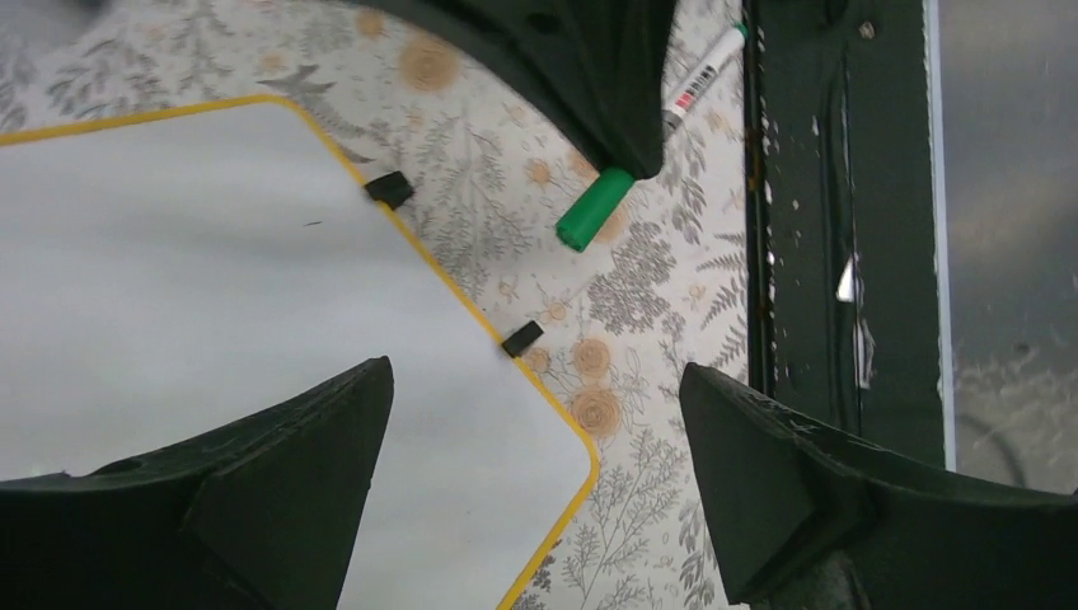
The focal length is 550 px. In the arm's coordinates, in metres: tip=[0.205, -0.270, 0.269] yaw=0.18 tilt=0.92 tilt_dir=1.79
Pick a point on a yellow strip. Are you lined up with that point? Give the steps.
Yellow strip: at (593, 475)
Spot straight below the gripper: (557, 350)
Error right in the picture ≈ 0.024 m
Error up in the picture ≈ -0.084 m
Picture right, in the arm's axes = (cos(yaw), sin(yaw)) = (cos(0.18), sin(0.18)) = (0.984, 0.179)
Picture up, in the arm's axes = (-sin(yaw), cos(yaw)) = (-0.179, 0.984)
Move = error right × picture right + error up × picture up = 0.024 × (0.984, 0.179) + (-0.084) × (-0.179, 0.984) = (0.039, -0.078) m
Target = tip + move = (0.205, -0.270) + (0.039, -0.078) = (0.244, -0.348) m
Length of the move = √(0.039² + (-0.078)²) = 0.087 m
Lined up (within 0.02 m)? 0.087 ≥ 0.02, so no
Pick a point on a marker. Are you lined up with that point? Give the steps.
Marker: at (593, 209)
Spot straight below the gripper: (557, 350)
Error right in the picture ≈ 0.018 m
Error up in the picture ≈ 0.052 m
Picture right, in the arm's axes = (cos(yaw), sin(yaw)) = (cos(0.18), sin(0.18)) = (0.984, 0.179)
Picture up, in the arm's axes = (-sin(yaw), cos(yaw)) = (-0.179, 0.984)
Move = error right × picture right + error up × picture up = 0.018 × (0.984, 0.179) + 0.052 × (-0.179, 0.984) = (0.008, 0.054) m
Target = tip + move = (0.205, -0.270) + (0.008, 0.054) = (0.213, -0.216) m
Length of the move = √(0.008² + 0.054²) = 0.055 m
Lined up (within 0.02 m)? 0.055 ≥ 0.02, so no
